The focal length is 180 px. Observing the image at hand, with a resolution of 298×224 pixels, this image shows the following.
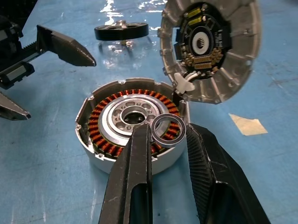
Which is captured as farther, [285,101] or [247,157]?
[285,101]

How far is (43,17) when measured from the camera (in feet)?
1.353

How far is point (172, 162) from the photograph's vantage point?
13.9 centimetres

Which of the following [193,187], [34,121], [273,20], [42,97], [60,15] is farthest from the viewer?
[60,15]

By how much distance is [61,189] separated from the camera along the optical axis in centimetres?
15.0

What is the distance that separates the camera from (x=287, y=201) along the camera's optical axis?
136 millimetres

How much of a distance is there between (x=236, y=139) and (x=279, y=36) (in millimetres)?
244

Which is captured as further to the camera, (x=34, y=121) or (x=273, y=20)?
(x=273, y=20)

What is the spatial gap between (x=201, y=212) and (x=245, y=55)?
0.297ft

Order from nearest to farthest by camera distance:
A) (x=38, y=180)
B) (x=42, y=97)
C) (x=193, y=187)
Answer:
(x=193, y=187) < (x=38, y=180) < (x=42, y=97)

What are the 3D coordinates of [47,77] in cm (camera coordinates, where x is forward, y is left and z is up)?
(25.5, 13.8, 4.9)

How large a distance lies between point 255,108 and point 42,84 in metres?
0.264

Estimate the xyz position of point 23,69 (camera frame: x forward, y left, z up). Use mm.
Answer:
(185, 125, 44)

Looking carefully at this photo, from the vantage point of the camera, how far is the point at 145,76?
0.245 metres

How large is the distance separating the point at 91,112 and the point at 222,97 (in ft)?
0.371

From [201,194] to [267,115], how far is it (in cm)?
16.2

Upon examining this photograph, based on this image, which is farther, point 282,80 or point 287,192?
point 282,80

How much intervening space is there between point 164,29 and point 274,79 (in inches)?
6.45

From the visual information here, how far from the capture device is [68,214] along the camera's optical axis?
0.138 meters

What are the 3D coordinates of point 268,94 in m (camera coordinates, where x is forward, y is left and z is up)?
(0.212, -0.141, 0.021)

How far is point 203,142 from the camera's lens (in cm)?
7.8

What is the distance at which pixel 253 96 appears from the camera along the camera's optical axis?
0.211 m

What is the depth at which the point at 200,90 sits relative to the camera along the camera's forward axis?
5.74 inches
